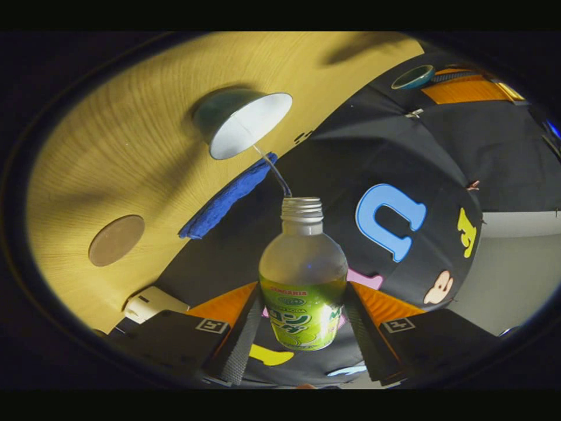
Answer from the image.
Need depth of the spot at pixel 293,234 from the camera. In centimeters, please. About 11.6 centimeters from the camera.
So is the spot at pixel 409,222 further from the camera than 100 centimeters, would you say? nope
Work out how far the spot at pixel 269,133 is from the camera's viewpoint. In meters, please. It's about 0.348 meters away.
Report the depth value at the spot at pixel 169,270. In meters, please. I'd estimate 0.473 meters.
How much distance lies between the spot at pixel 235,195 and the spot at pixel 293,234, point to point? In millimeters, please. Approximately 371 millimeters.
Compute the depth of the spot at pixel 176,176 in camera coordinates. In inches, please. Approximately 8.0 inches.
